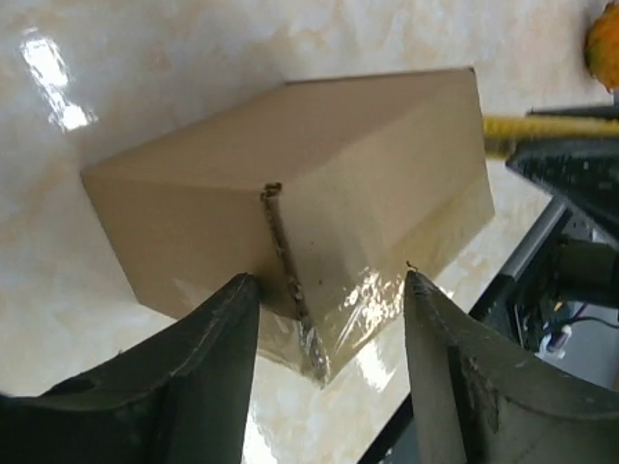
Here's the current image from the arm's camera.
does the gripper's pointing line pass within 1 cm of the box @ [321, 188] no
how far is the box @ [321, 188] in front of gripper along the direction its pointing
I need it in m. roughly 0.016 m
